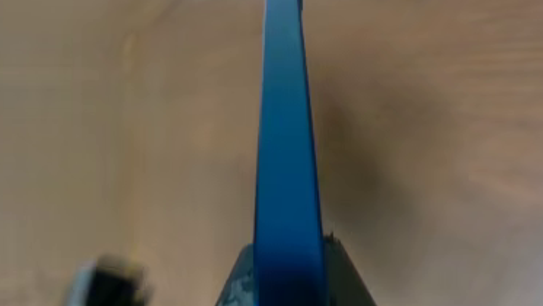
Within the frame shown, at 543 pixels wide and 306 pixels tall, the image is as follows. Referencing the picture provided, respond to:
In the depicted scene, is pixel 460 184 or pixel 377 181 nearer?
pixel 460 184

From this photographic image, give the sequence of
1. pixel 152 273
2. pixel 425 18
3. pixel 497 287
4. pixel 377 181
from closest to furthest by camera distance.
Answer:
1. pixel 497 287
2. pixel 425 18
3. pixel 377 181
4. pixel 152 273

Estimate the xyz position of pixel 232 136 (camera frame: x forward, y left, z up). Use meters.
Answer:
(0.562, 0.046, 0.021)

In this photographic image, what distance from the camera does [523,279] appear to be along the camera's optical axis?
0.27 meters

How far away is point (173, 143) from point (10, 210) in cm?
34.7

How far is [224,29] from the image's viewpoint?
56.2 centimetres

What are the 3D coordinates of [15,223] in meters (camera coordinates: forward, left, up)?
(0.846, 0.449, -0.122)

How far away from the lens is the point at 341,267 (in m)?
0.08

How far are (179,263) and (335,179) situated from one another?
0.40 meters

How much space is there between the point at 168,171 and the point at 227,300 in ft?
2.27

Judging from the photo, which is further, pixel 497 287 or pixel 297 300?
pixel 497 287

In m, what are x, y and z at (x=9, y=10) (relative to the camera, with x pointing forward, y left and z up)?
(0.815, 0.463, 0.251)

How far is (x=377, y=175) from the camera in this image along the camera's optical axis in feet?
1.19

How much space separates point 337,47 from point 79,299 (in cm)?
27.1

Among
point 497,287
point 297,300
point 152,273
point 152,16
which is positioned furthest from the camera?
point 152,273

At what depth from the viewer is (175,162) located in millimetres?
721

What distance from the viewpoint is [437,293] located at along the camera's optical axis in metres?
0.32

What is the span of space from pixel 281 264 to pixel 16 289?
93.7 cm

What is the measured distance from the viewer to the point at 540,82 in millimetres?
250

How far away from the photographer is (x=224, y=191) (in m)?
0.58

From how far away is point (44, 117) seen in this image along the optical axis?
0.85 metres

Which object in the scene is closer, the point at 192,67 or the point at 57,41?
the point at 192,67

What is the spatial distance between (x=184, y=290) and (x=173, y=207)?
0.12 meters
